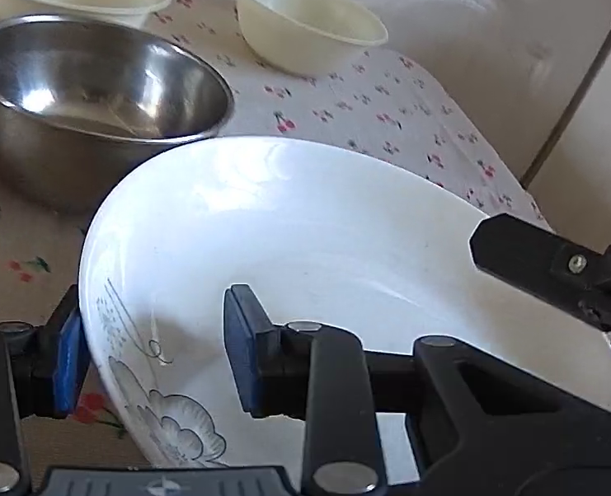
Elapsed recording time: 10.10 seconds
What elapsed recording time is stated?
The stated elapsed recording time is 10.10 seconds.
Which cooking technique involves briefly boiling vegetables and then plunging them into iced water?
Blanching.
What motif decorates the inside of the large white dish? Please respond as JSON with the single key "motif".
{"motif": "flower"}
What depth does the camera see point [371, 22] at, in millimetres? Digits only.
384
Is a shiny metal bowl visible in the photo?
Yes, it is.
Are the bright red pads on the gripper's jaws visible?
The pads are blue, not red.
